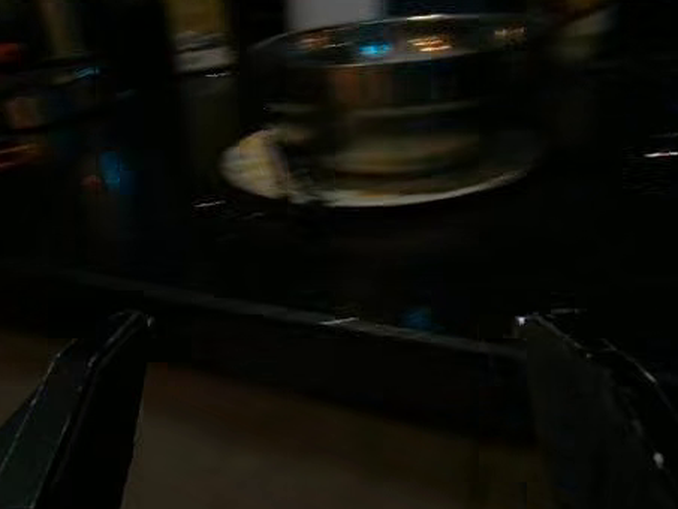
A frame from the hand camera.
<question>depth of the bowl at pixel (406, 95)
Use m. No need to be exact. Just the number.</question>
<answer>0.31</answer>
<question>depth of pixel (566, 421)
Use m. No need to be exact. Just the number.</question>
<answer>0.09</answer>
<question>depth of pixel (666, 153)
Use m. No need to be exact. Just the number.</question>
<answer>0.36</answer>
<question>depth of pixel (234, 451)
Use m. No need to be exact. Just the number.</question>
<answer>0.33</answer>
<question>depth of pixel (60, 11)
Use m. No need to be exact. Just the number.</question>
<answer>0.64</answer>
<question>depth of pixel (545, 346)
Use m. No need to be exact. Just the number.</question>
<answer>0.10</answer>
